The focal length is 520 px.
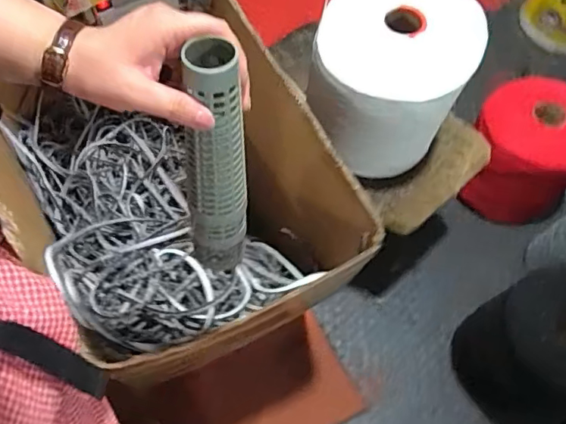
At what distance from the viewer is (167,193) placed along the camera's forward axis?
3.211ft

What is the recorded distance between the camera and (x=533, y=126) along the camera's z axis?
1238 mm

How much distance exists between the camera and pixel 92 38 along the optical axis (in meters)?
0.331

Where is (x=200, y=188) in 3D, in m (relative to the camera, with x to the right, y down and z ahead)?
(-0.069, -0.019, 0.423)

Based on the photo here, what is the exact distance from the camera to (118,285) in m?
0.819

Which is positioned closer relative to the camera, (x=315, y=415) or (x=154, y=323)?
(x=154, y=323)

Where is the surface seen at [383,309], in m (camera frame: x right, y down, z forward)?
(0.241, 0.240, 1.299)

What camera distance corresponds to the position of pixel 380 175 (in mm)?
998

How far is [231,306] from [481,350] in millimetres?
693

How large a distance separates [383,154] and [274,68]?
0.274 m

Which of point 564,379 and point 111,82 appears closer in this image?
point 111,82

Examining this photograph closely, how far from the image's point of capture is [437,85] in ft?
2.596

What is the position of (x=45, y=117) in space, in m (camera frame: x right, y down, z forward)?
(-0.534, -0.211, 1.119)

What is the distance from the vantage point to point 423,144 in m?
0.922

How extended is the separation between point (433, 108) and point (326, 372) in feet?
2.186

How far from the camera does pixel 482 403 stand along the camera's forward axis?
1.227 m

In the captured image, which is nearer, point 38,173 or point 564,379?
point 38,173

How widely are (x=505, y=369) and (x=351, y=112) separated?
2.372 ft

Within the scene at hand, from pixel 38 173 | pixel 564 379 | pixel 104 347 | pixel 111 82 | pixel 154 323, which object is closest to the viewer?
pixel 111 82

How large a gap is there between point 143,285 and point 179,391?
377 mm

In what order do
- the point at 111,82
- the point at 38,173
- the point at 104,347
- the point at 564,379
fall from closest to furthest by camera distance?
the point at 111,82, the point at 104,347, the point at 38,173, the point at 564,379

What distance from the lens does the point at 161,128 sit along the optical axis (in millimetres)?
1106

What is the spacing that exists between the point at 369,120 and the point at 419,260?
0.557 m
